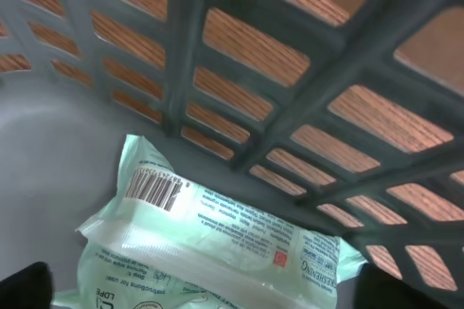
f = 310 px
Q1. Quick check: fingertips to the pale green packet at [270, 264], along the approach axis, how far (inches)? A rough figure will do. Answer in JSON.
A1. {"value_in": 1}

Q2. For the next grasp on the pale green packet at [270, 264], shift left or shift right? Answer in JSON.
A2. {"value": "right"}

